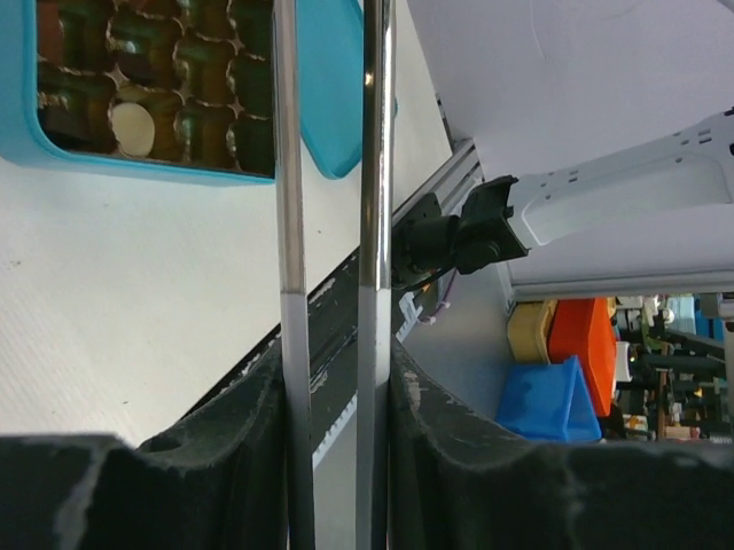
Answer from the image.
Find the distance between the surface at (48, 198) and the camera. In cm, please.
28.0 cm
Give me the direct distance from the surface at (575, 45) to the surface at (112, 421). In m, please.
0.735 m
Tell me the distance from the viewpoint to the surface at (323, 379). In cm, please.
46.7 cm
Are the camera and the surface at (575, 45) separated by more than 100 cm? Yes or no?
No
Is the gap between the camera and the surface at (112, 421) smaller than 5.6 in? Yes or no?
No
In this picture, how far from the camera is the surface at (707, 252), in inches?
30.9 in
